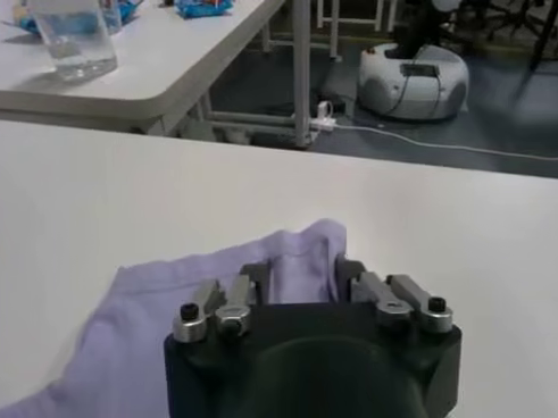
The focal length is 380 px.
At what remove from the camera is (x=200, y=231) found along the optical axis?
0.752 feet

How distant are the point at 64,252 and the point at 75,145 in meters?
0.11

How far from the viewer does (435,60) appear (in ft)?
5.41

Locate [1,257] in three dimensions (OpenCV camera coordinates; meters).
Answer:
(-0.154, 0.027, 0.224)

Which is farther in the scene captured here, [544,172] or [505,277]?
[544,172]

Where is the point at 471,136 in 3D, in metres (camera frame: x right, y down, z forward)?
(0.853, -0.321, 1.600)

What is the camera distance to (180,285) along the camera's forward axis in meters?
0.20

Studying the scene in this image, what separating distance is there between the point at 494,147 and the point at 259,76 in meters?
1.25

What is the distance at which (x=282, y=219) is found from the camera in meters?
0.23

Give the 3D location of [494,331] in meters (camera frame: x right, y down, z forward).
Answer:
(0.104, 0.059, 0.172)

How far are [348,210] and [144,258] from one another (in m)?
0.12

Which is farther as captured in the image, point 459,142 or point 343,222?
point 459,142

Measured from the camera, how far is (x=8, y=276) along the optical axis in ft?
0.70

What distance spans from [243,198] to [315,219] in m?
0.05

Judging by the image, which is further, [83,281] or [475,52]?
[475,52]

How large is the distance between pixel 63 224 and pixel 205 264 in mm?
95

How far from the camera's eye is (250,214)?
237 mm

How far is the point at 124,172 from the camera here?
27.4 cm

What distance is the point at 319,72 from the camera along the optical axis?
208.9 centimetres

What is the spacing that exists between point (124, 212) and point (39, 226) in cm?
4.9

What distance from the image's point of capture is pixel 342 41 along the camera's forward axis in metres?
2.40

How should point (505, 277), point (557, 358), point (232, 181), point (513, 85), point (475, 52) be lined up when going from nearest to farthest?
1. point (557, 358)
2. point (505, 277)
3. point (232, 181)
4. point (513, 85)
5. point (475, 52)

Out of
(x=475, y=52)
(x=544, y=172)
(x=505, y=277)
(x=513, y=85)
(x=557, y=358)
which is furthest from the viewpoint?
(x=475, y=52)
